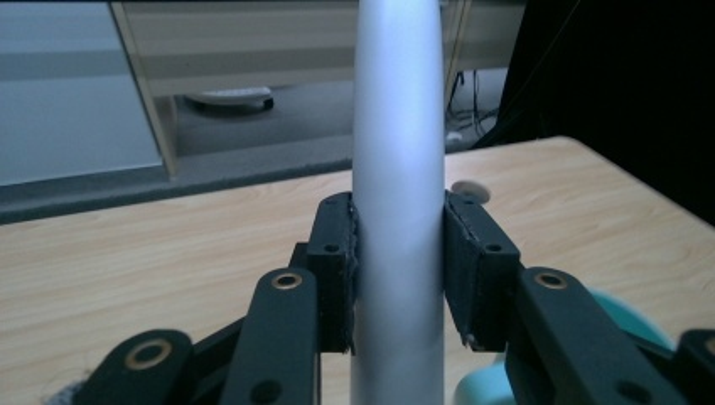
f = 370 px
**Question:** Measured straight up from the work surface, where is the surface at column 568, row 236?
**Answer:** approximately 0 mm

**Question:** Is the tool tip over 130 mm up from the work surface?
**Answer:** yes

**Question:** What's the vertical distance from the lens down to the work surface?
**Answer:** approximately 267 mm

